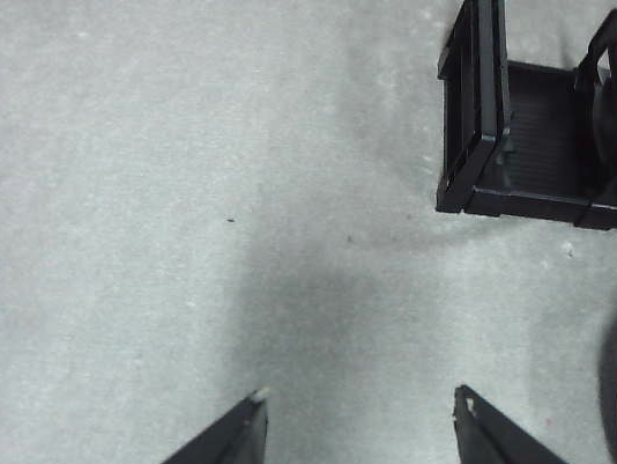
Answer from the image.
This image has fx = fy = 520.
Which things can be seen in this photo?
A black rack-like holder, two dark gripper fingertips, part of a dark curved object at the right edge, and a few tiny specks are in view.
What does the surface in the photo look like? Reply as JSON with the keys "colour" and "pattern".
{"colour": "grey", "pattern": "plain"}
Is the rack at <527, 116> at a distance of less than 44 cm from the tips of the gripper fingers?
Yes.
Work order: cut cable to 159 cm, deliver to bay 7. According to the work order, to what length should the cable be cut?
The cable should be cut to 159 cm.
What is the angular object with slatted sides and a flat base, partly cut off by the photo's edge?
It looks like a black rack or open holder.
